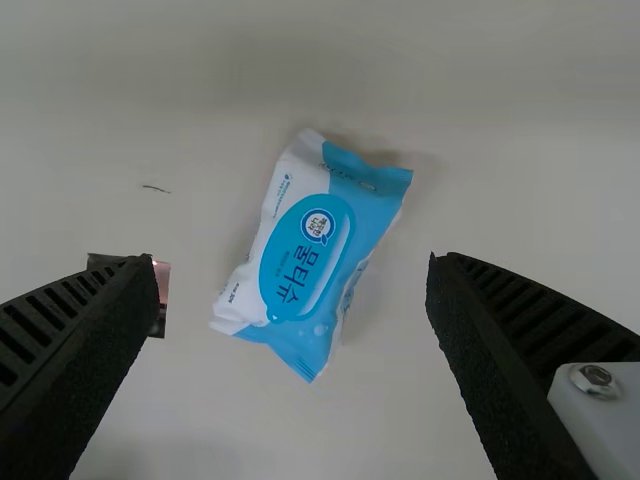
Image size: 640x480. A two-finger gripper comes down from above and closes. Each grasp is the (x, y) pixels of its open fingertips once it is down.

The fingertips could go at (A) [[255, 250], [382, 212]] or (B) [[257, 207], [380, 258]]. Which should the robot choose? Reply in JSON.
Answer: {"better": "B", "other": "too_narrow"}

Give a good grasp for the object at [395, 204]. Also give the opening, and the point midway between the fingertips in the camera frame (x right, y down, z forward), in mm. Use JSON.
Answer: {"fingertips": [[251, 223], [371, 281]], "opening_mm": 90, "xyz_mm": [-7, 8, 264]}

